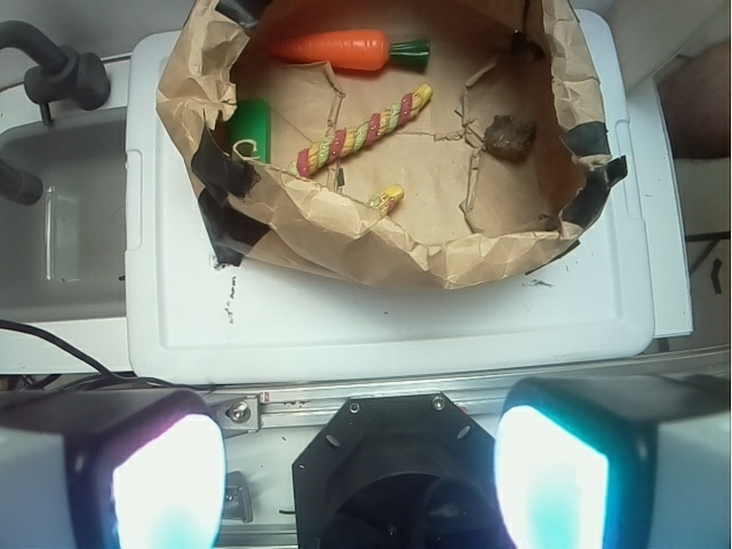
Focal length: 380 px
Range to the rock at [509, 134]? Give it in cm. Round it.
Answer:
The depth is 27 centimetres.
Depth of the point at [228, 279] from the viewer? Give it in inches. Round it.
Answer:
Roughly 12 inches.
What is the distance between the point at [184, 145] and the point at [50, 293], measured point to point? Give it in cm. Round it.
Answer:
approx 21 centimetres
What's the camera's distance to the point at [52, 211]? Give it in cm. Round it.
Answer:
31 centimetres, roughly.
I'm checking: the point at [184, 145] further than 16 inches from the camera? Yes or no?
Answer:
no
